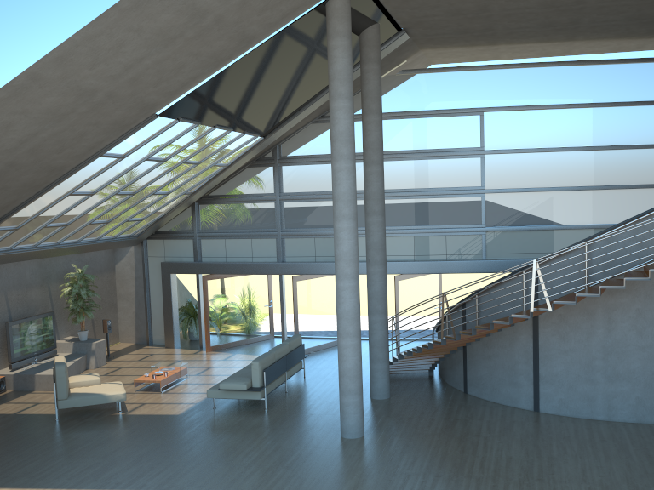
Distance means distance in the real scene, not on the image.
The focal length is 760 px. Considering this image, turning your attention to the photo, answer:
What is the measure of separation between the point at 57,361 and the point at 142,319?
6.92 meters

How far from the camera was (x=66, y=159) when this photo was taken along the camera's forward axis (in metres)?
12.2

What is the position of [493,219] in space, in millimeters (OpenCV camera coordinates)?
(3865, -583, 17394)

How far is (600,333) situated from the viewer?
12149 mm

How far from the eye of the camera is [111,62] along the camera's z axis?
9839mm

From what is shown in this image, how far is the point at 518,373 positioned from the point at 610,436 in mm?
2099

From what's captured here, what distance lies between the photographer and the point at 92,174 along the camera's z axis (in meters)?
13.4

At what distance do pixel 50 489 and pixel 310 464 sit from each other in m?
3.53

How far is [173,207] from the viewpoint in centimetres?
1891

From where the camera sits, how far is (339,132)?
11598 mm

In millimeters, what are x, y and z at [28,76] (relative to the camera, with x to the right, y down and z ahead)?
(-3489, -1976, 9067)

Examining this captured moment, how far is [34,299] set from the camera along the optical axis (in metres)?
17.7

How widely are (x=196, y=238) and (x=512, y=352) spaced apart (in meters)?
9.53

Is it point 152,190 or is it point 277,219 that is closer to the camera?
point 152,190

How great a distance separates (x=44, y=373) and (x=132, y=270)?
5216 millimetres

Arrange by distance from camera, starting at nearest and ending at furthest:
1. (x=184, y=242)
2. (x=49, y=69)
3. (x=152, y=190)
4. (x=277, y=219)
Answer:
(x=49, y=69)
(x=152, y=190)
(x=277, y=219)
(x=184, y=242)

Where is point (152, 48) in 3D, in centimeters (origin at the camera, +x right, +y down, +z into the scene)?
(-229, -257, 1008)

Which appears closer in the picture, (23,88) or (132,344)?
(23,88)

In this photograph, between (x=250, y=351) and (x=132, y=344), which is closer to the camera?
(x=250, y=351)

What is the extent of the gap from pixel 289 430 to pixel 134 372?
6.18m

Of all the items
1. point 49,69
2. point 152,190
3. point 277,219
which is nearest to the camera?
point 49,69

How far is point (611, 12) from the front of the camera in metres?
14.1

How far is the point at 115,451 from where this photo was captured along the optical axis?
1179cm
